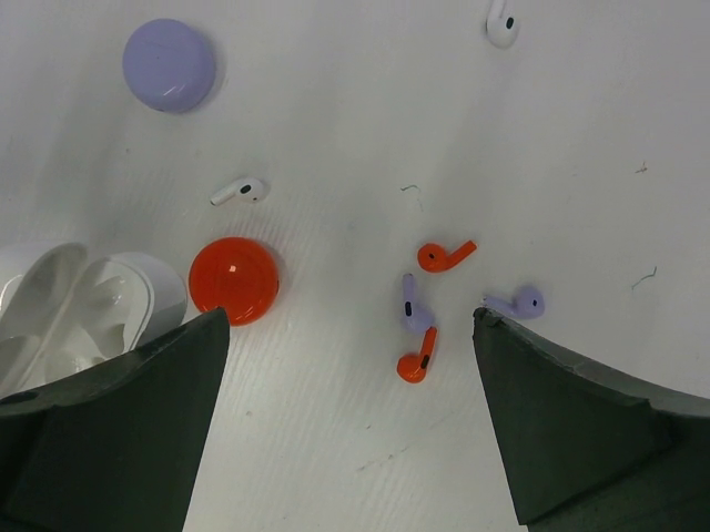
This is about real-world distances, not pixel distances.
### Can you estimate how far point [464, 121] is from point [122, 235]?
20.8 cm

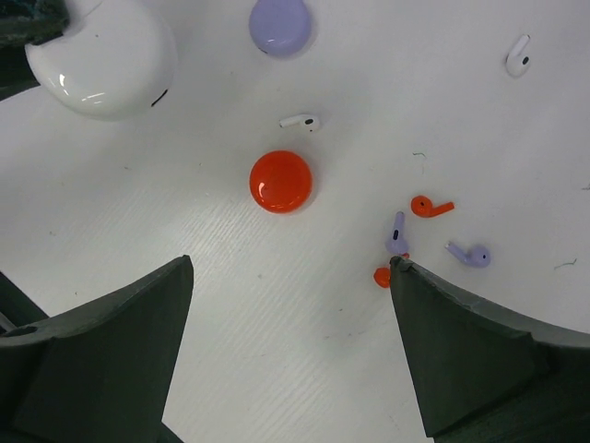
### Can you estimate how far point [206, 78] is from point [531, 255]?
29.4 cm

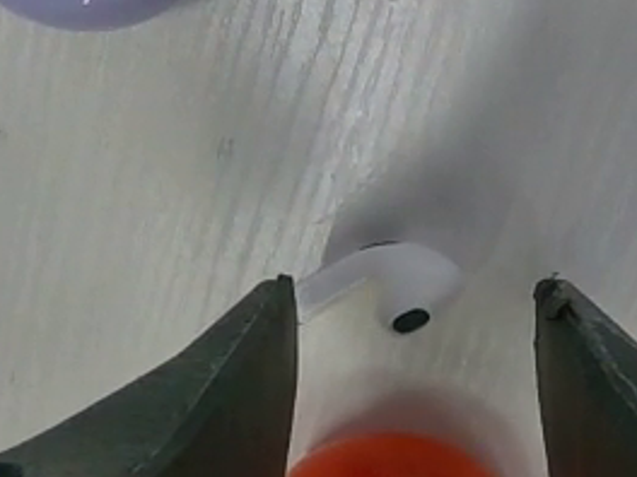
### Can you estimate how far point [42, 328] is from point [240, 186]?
5.2 cm

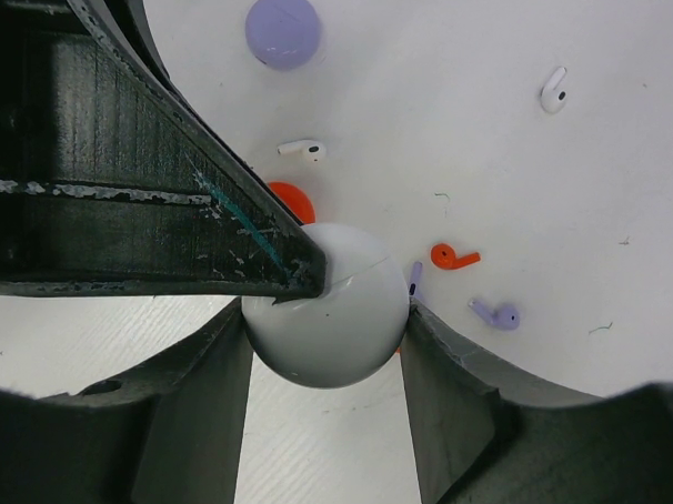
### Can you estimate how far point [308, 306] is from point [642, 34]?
32.2 cm

